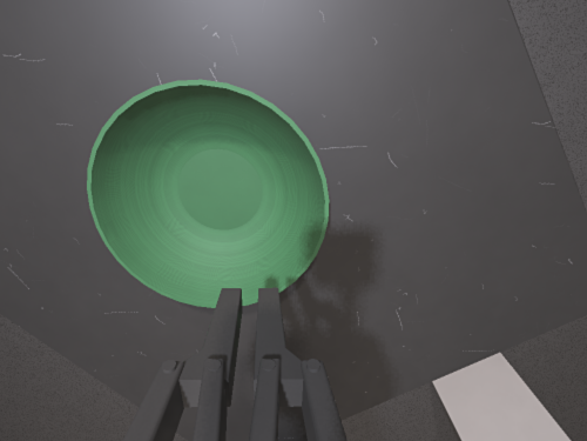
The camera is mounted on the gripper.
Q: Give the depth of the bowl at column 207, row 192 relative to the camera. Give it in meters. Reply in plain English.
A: Around 0.283 meters.
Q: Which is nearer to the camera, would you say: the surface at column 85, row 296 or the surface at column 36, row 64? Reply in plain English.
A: The closer one is the surface at column 36, row 64.
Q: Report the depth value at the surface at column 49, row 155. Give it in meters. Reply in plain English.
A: Looks like 0.267 meters.
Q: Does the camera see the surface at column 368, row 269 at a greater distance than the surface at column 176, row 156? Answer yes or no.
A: Yes
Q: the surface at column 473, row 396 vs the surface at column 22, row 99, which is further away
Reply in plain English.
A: The surface at column 473, row 396 is further.
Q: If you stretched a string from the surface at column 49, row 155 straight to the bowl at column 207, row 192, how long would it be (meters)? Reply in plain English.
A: approx 0.142 meters
